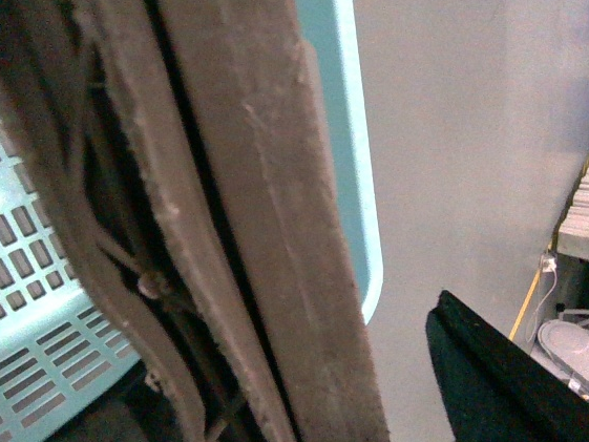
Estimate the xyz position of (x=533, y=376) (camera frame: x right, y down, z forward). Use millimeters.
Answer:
(41, 27, 72)

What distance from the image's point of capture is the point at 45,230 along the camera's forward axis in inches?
12.11

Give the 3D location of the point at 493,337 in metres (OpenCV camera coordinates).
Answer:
(0.040, 0.023, 0.083)

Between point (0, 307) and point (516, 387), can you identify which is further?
point (0, 307)

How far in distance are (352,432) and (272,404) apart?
1.7cm

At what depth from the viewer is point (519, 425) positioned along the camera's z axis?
2.75 inches

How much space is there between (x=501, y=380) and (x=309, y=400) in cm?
3.5

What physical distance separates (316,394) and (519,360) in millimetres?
38

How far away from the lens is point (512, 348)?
0.261 ft

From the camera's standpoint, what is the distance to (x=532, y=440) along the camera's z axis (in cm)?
6.7

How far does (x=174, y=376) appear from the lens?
0.263 feet

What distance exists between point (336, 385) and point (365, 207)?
231mm

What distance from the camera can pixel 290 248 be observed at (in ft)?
0.247

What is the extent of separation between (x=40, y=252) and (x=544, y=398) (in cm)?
33.0

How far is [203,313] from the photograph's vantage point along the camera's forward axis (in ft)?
0.248

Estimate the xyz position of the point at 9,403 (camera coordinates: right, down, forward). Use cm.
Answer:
(-17.7, 11.4, 26.1)

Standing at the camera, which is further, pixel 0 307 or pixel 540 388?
pixel 0 307

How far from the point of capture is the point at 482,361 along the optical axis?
79mm

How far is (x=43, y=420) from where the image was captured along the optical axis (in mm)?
249

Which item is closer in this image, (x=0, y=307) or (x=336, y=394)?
(x=336, y=394)
